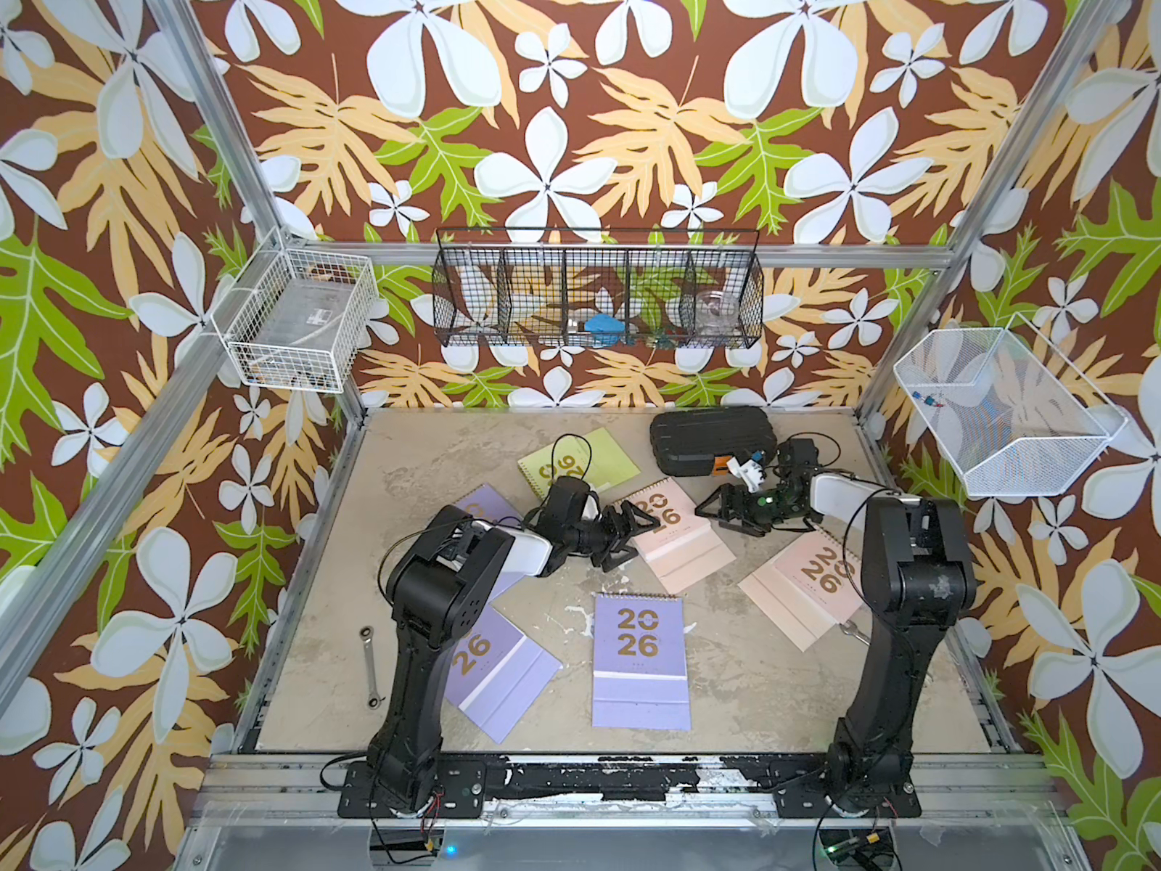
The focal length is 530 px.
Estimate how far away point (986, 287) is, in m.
0.90
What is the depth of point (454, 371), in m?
1.19
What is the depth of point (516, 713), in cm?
82.2
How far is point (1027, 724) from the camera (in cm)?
81.3
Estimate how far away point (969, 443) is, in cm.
93.7
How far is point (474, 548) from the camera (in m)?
0.62
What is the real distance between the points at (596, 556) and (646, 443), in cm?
33.4
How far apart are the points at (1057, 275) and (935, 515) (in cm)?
46.7
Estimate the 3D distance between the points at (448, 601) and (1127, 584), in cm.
80.9
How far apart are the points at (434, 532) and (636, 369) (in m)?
0.71
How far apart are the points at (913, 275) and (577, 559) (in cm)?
83.3
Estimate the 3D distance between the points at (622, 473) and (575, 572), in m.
0.25
